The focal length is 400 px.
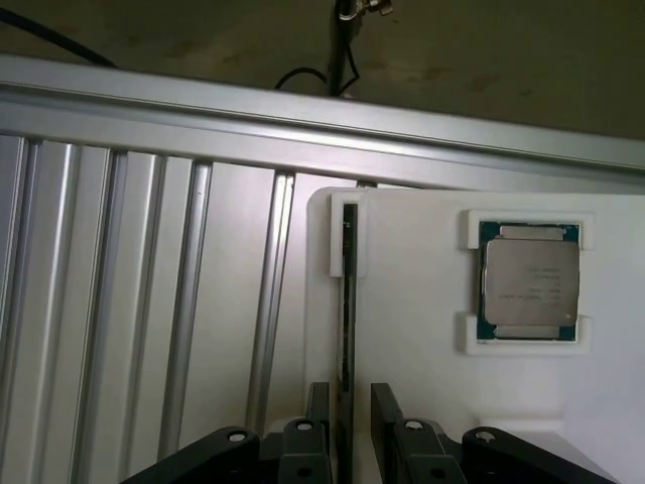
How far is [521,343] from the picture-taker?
17.6 cm

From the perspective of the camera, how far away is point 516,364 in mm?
185

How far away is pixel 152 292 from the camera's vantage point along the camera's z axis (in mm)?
190

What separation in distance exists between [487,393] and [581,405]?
46 mm

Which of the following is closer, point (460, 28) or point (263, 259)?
point (263, 259)

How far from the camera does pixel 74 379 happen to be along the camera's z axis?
0.187 m

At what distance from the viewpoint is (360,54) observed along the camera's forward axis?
1.069m

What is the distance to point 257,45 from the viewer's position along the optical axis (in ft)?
3.478

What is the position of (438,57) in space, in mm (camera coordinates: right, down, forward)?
(320, -516, 1077)

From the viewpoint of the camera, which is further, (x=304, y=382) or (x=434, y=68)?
(x=434, y=68)

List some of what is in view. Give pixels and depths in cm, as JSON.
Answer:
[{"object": "ram", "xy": [348, 292], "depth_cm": 16.7}, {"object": "processor chip", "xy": [528, 282], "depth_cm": 17.2}]

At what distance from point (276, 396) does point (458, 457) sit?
0.115m

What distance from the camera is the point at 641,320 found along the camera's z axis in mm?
187

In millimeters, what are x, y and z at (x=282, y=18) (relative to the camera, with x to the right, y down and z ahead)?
(-105, -616, 1064)

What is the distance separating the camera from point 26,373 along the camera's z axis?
7.32 inches

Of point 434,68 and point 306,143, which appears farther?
point 434,68

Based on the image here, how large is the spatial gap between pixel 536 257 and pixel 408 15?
111.6 cm

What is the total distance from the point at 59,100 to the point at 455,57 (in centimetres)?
110.9
